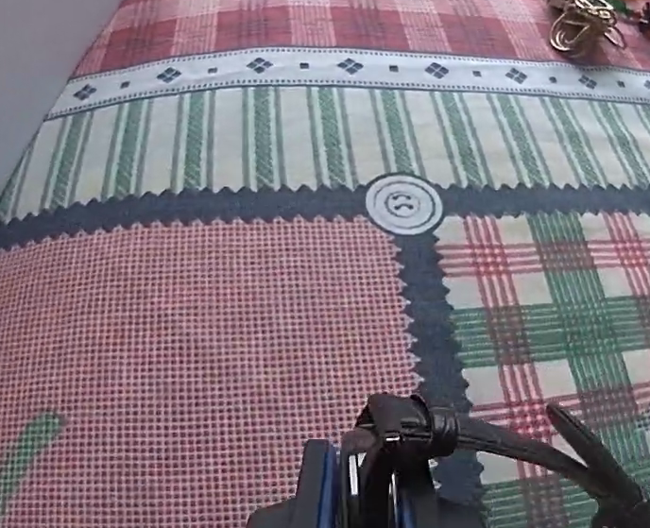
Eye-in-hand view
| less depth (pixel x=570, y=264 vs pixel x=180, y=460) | pixel x=180, y=460 |
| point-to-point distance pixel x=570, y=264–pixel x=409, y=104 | 3.1 inches |
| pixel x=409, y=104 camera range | 7.9 inches |
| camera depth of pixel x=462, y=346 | 6.0 inches |
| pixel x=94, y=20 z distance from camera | 8.4 inches |
